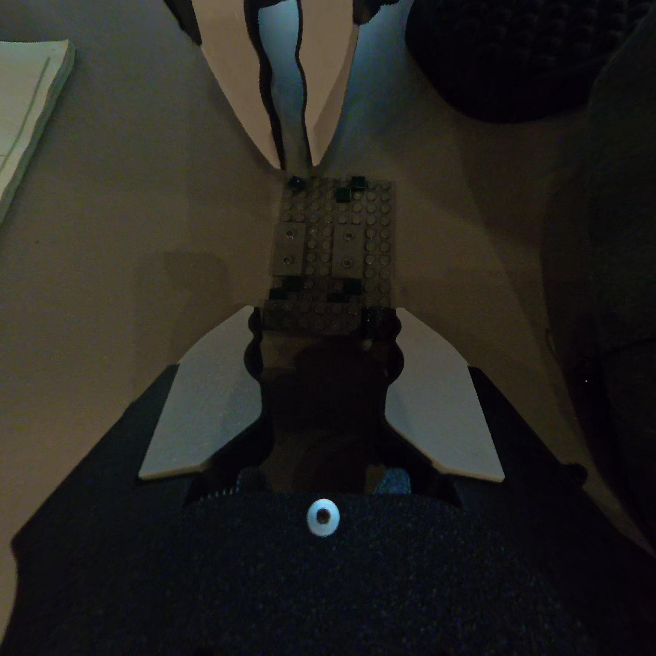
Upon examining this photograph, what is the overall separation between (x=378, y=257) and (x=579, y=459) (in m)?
0.137

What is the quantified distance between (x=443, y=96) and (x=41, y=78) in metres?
0.272

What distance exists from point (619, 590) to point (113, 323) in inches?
9.85

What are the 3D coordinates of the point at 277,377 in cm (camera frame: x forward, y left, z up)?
(14.1, 2.6, -2.5)

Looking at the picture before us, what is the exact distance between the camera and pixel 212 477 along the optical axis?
0.204ft

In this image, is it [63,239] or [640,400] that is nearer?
[640,400]

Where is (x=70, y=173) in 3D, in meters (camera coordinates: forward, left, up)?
(0.175, 0.164, 0.099)

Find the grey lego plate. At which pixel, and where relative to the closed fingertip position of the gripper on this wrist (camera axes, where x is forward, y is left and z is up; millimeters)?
(333, 248), offset (8, -5, 35)

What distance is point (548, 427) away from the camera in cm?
13.1

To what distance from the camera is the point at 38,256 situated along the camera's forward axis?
16.2 cm

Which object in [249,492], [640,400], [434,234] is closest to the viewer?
[249,492]

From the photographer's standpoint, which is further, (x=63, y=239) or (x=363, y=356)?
(x=63, y=239)

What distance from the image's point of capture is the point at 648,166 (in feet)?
0.352

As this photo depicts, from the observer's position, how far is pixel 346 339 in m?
0.145

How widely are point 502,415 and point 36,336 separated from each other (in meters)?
0.220

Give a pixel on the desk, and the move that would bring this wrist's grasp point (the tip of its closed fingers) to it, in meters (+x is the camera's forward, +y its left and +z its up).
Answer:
(142, 248), offset (0.018, 0.108, 0.037)

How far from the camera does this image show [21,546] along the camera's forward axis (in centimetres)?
12.5

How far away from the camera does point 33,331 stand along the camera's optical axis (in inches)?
5.93

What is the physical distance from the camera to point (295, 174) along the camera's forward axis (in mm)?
171
